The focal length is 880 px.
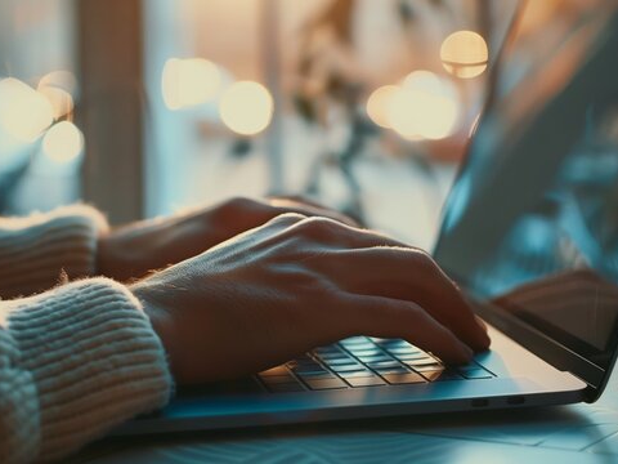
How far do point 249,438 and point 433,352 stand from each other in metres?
0.15

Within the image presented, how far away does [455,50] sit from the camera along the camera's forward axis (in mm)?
2059

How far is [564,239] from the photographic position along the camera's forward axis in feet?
2.12

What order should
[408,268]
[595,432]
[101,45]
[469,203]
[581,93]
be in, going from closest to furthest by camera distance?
[595,432] < [408,268] < [581,93] < [469,203] < [101,45]

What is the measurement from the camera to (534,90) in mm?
839

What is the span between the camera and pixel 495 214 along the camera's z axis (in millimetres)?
831

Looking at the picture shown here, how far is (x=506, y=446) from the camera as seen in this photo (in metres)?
0.43

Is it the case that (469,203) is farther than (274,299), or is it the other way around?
(469,203)

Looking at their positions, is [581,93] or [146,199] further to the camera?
[146,199]

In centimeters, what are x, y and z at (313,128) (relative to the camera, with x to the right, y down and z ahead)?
(1, -24, 205)

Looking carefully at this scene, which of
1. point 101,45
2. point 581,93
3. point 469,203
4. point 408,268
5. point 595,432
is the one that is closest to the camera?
point 595,432

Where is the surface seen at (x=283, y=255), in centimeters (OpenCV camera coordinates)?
(-2, 2, 56)

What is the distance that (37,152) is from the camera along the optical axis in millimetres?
2100

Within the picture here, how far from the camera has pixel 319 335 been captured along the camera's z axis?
20.6 inches

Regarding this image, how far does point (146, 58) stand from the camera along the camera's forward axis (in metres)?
2.06

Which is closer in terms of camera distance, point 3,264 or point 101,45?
point 3,264

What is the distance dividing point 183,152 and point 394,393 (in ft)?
5.75

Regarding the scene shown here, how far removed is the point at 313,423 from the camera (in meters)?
0.46

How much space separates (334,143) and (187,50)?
43 centimetres

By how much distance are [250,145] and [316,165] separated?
170 millimetres

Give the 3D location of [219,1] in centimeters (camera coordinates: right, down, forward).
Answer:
(-21, -55, 210)

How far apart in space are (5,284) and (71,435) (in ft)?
1.24

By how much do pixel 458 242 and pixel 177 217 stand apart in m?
0.29
